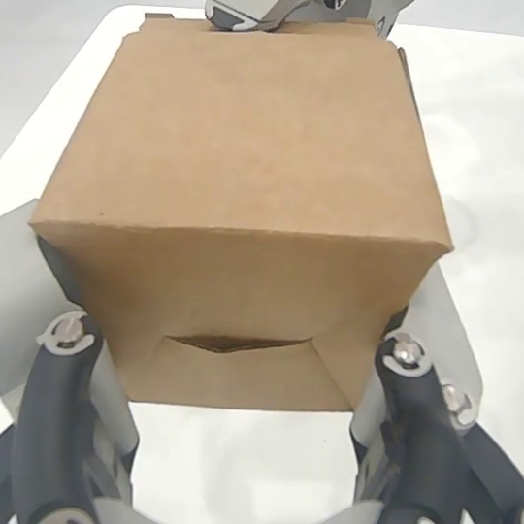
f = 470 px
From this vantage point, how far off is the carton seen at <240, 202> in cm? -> 8.9 centimeters
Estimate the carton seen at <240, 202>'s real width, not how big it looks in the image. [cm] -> 7.8 centimeters
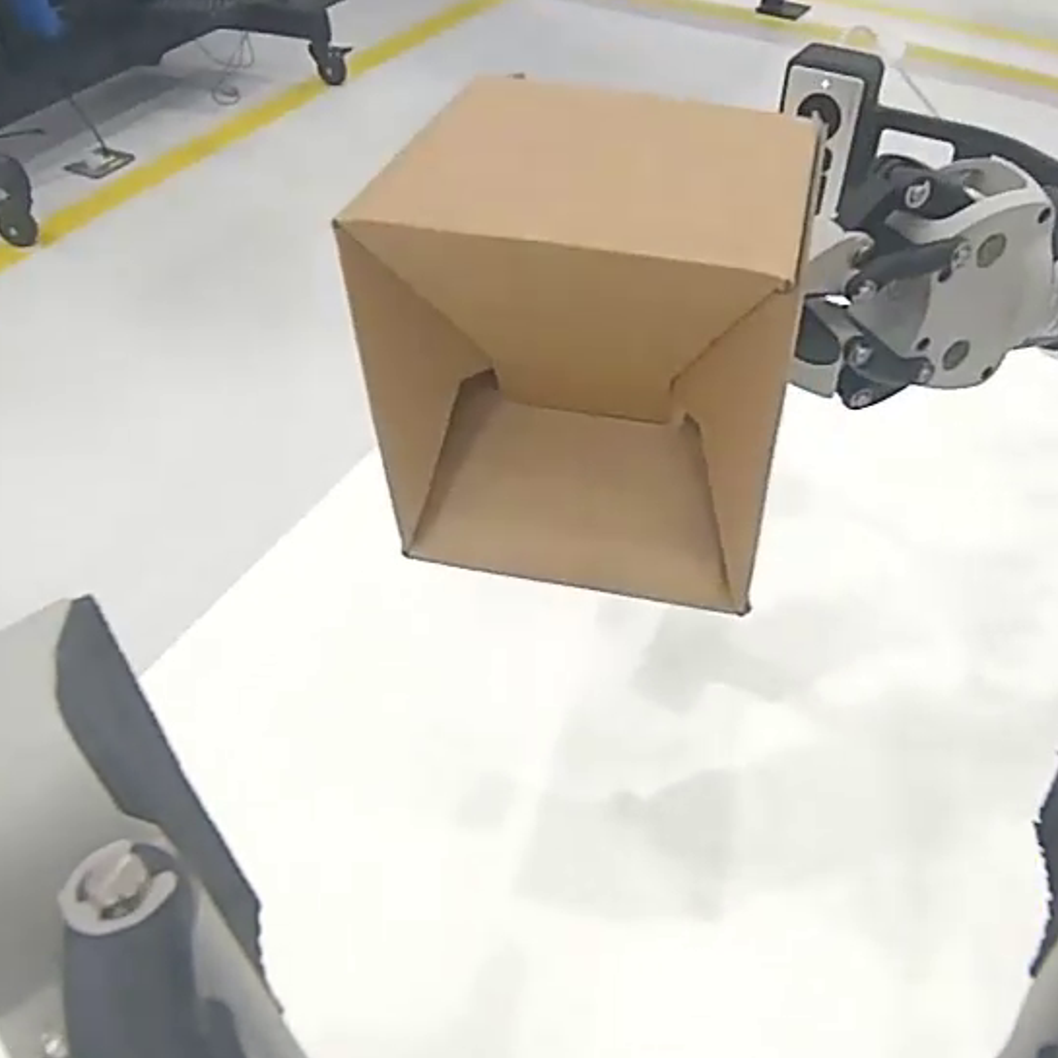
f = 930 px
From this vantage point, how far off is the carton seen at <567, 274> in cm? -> 16.1 centimeters
